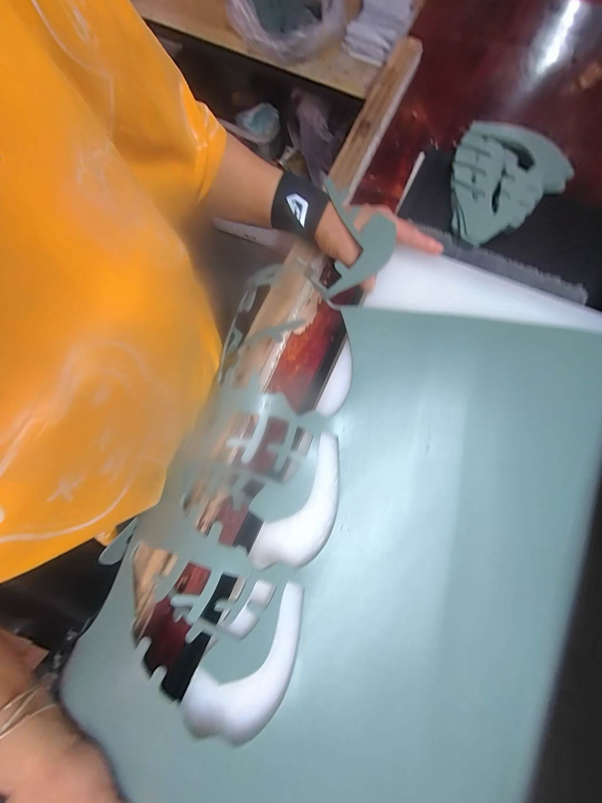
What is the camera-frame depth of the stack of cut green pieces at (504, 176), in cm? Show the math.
Edges: (481, 121), (481, 245)
True span parallel to the image plane ≈ 16.2 cm
Apparent span = 245 − 121 = 124 px
Focal length ≈ 280 px
Distance = focal length × true span ÷ apparent span = 280 × 16.2 ÷ 124 = 36.6 cm
